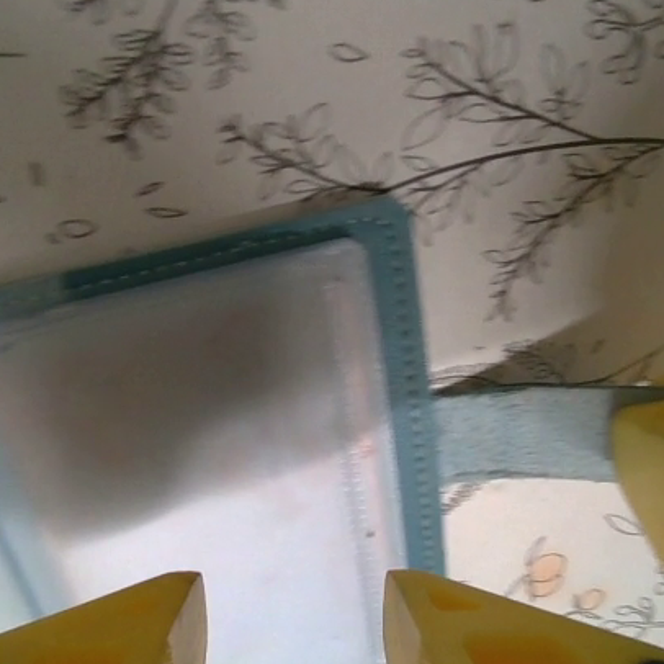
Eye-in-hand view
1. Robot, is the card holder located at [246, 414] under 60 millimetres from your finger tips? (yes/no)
Yes
